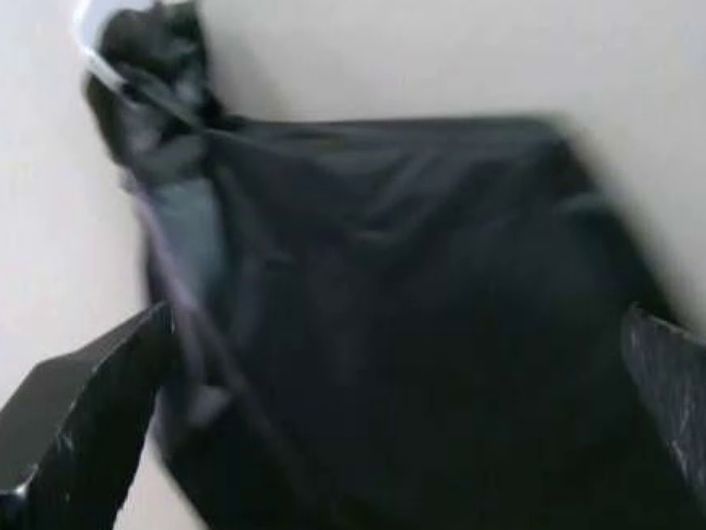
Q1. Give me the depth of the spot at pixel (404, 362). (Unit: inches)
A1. The spot at pixel (404, 362) sits about 11 in away.

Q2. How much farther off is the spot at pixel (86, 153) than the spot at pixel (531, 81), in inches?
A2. Roughly 3 in farther from the camera.

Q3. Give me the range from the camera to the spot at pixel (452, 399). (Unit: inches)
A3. Approximately 11 in.

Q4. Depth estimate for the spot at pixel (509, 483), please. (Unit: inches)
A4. Maybe 11 in.

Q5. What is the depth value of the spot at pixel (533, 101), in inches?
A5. Somewhere near 10 in.

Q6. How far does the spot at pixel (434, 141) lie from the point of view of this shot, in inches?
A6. About 10 in.

